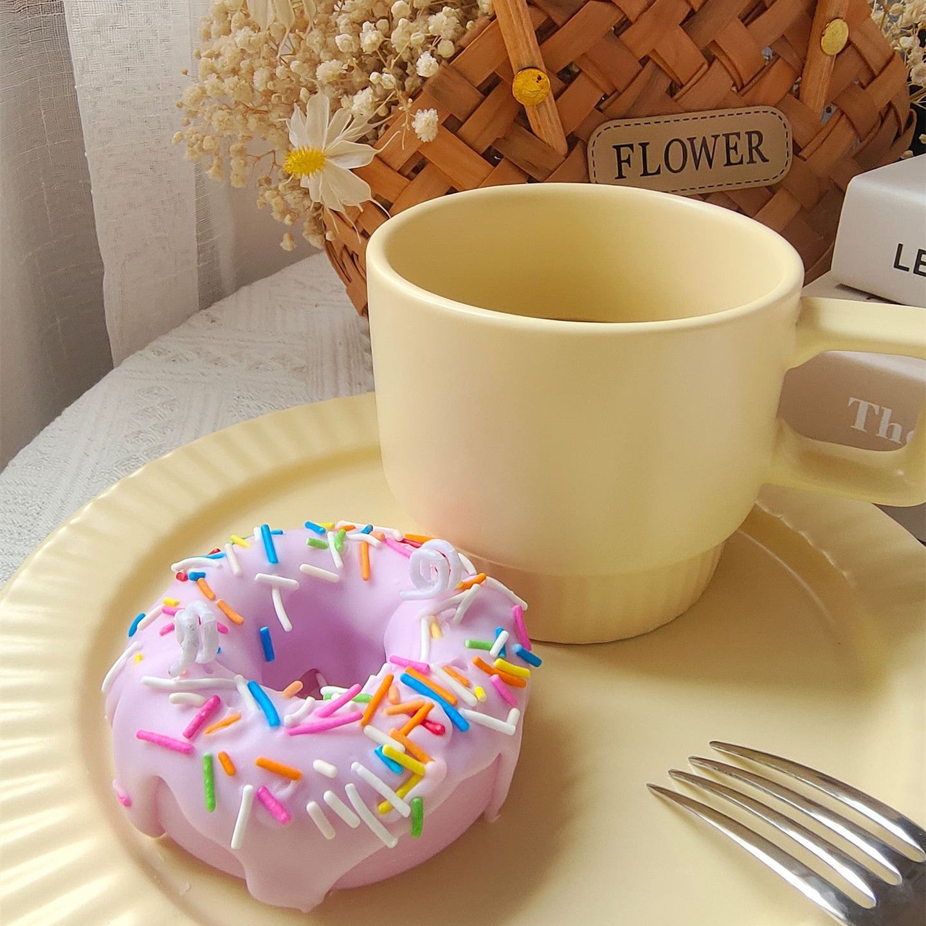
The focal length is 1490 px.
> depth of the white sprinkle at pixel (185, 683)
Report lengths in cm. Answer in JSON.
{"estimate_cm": 27.1}
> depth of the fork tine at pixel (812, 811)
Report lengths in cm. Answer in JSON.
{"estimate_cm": 27.4}
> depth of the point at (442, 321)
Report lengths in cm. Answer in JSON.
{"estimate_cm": 28.9}
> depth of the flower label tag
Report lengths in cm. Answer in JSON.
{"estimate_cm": 38.4}
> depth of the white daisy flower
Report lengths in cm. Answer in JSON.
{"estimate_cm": 36.0}
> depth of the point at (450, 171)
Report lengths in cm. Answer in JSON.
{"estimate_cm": 36.2}
